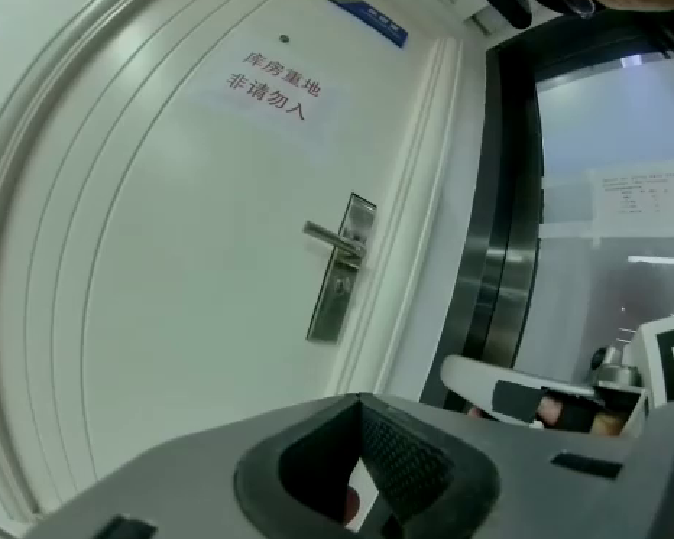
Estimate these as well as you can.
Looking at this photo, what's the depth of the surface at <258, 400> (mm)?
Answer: 382 mm
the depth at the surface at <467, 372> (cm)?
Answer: 11.8 cm
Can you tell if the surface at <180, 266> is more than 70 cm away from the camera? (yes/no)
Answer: no
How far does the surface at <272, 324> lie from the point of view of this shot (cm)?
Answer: 40.4 cm
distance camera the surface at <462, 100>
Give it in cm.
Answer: 64.3 cm
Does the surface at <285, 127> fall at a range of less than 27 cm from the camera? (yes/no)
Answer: no
